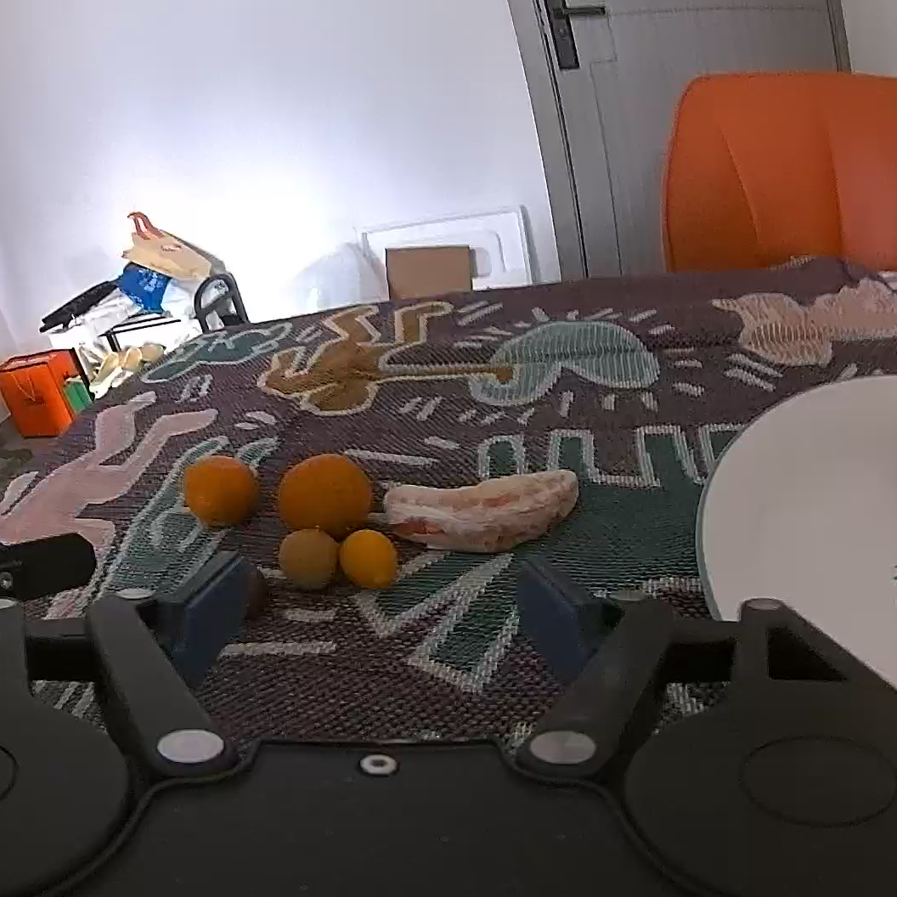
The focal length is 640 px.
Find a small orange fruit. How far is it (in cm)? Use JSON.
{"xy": [217, 486], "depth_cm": 30.4}
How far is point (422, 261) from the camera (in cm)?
170.7
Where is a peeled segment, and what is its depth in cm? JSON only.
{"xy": [490, 516], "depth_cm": 25.0}
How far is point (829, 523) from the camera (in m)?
0.193
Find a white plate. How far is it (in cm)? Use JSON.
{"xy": [816, 516], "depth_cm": 19.6}
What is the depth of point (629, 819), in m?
0.045
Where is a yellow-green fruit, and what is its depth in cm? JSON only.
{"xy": [307, 555], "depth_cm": 25.4}
